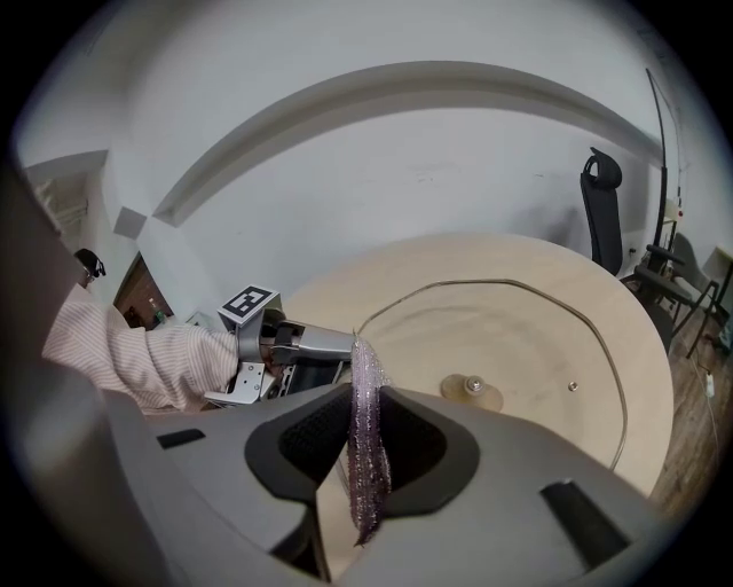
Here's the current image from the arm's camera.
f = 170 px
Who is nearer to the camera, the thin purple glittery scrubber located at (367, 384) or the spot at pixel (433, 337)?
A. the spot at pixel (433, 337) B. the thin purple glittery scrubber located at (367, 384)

B.

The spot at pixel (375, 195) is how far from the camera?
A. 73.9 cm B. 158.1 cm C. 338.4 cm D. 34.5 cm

A.

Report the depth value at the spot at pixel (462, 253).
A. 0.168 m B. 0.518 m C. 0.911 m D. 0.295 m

B.

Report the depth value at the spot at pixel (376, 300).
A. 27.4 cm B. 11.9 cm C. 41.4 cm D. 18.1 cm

C.

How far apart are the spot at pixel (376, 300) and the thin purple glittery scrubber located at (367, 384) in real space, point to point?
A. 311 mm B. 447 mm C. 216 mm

A.

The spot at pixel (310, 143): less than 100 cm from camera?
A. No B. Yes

B.

